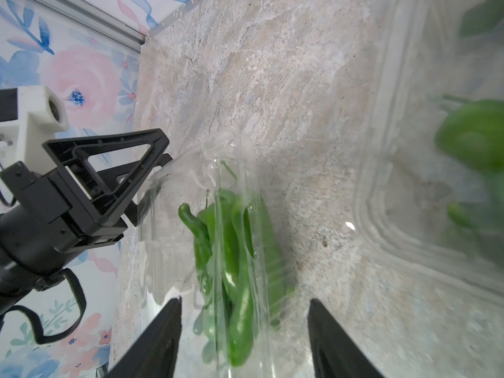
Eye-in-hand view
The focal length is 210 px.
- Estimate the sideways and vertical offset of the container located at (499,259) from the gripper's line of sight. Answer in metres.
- Right 0.110 m, then up 0.020 m.
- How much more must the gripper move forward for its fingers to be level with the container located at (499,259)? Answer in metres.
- Approx. 0.010 m.
